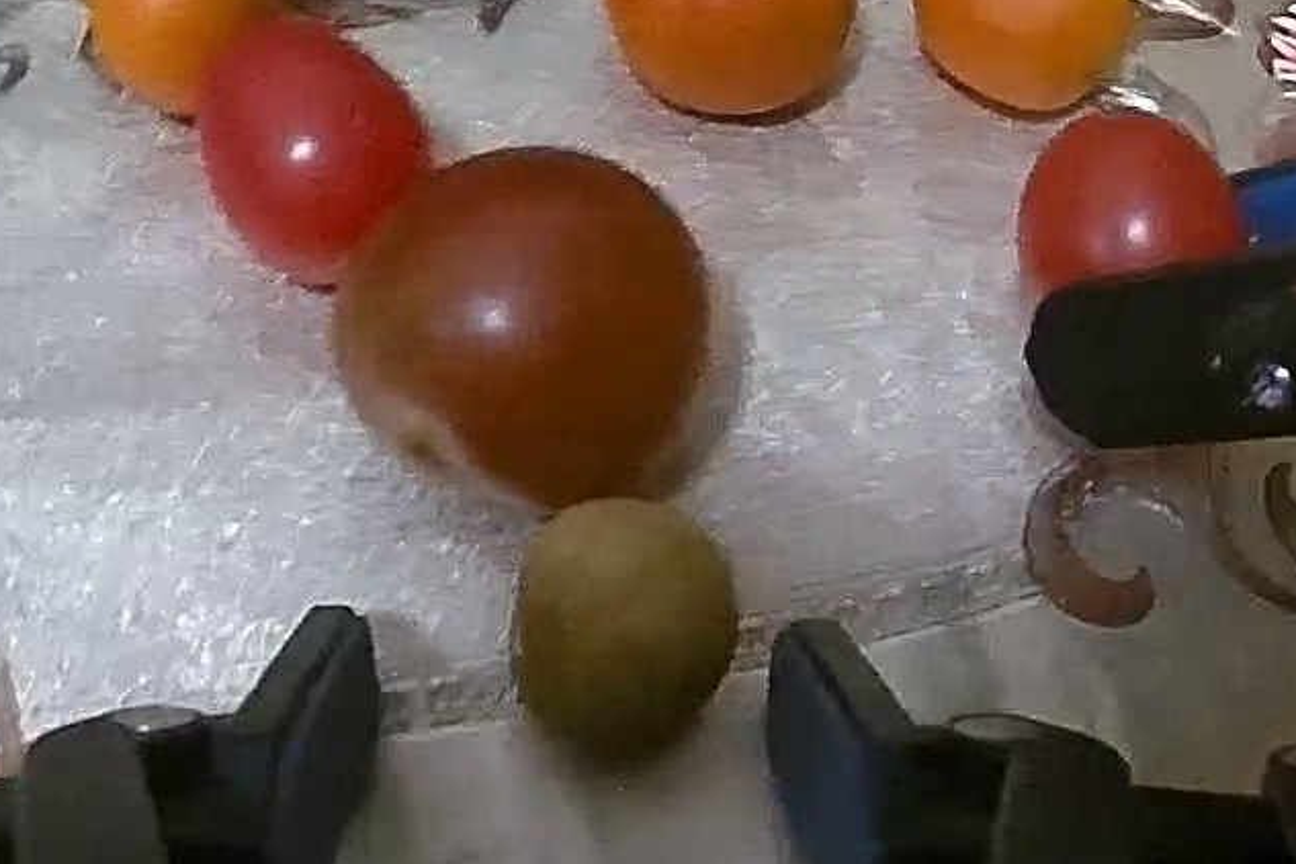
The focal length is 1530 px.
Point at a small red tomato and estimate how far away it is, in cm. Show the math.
Location: (306, 125)
Opposite edges: (231, 222), (369, 57)
Size in the image = sqrt((369 - 231)^2 + (222 - 57)^2) = 215 px
True size ≈ 2.6 cm
Distance = focal length * true size / size in the image = 1530 * 2.6 / 215 = 18.5 cm
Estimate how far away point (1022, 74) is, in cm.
20.6
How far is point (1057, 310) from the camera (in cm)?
15.1
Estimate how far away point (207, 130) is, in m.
0.185
